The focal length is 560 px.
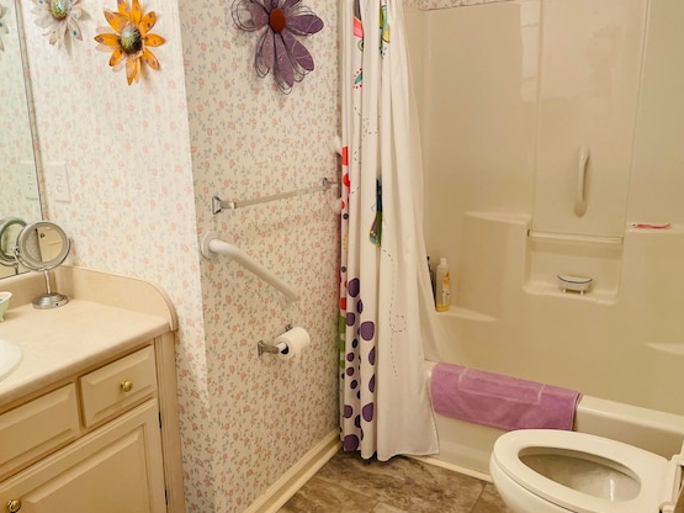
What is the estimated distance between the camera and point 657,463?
60.7 inches

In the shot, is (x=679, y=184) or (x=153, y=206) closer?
(x=153, y=206)

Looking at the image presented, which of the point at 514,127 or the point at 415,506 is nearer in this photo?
the point at 415,506

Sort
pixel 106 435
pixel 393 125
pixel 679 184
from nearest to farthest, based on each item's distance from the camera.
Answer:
pixel 106 435
pixel 393 125
pixel 679 184

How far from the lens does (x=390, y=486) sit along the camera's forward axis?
2.07 metres

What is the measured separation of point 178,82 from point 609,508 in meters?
1.48

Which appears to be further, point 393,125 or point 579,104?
point 579,104

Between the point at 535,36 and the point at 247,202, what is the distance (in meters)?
1.61

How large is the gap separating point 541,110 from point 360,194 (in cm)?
104

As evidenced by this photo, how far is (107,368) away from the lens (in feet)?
4.70

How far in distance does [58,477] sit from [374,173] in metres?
1.31

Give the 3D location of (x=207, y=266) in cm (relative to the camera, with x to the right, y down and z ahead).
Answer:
(-37, 3, 155)

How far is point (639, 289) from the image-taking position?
94.8 inches

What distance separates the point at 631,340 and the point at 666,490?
3.84ft

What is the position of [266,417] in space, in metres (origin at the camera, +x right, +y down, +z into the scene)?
(-0.25, 0.54, 1.88)

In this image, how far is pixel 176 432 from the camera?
5.54ft

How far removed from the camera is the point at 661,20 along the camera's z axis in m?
2.23

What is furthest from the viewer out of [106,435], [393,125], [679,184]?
[679,184]

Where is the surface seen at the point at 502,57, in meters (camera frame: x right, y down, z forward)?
(0.72, -0.90, 2.54)

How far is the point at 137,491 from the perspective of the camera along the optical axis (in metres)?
1.58

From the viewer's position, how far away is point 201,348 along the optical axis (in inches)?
62.5

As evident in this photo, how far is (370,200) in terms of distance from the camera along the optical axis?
199 centimetres

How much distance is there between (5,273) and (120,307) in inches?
14.4
